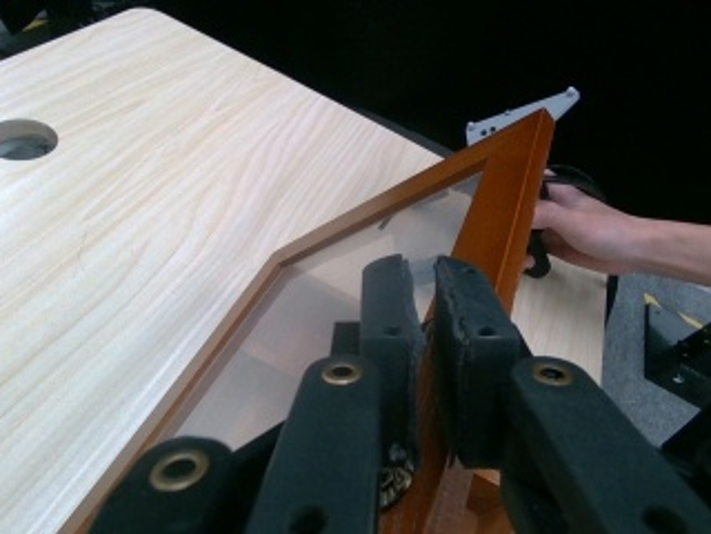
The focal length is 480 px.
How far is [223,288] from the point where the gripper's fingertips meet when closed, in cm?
27.6

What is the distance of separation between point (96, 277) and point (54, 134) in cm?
15.5

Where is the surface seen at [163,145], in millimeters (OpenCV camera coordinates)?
(-171, -108, 436)

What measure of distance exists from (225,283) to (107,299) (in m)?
0.079

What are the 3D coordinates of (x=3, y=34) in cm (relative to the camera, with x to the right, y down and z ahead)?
(-119.2, -78.7, 166.9)

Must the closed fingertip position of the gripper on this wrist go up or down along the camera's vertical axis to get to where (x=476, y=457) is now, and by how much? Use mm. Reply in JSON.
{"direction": "down", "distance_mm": 25}

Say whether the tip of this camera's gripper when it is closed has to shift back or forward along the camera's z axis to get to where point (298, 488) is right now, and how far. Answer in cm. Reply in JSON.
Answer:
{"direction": "back", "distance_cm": 6.0}

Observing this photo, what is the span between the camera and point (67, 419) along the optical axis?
28.4 cm

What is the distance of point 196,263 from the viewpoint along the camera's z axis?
37.2cm

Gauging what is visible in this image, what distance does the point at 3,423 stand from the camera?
0.896 feet

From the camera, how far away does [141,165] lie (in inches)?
16.28

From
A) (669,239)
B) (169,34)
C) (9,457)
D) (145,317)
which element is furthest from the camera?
(169,34)

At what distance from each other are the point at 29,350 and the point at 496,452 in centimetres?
31.3

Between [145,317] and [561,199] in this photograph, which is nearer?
[145,317]

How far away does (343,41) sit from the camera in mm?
700

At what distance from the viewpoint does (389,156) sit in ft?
1.705

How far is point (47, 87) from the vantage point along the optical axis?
438mm

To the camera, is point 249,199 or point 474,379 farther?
point 249,199

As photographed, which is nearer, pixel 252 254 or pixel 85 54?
pixel 252 254

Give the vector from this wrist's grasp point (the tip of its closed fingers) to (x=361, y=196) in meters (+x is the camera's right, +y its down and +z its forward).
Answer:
(-0.008, -0.075, 0.356)

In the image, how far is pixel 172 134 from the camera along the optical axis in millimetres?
446

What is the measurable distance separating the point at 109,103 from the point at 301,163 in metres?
0.180

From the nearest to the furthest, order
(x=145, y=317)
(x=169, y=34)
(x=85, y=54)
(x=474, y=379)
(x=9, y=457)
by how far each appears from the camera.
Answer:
(x=474, y=379) < (x=9, y=457) < (x=145, y=317) < (x=85, y=54) < (x=169, y=34)

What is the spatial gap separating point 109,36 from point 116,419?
1.344ft

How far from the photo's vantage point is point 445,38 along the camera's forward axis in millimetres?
629

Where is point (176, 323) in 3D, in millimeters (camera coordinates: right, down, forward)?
(-123, 39, 338)

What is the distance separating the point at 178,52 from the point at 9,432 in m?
0.410
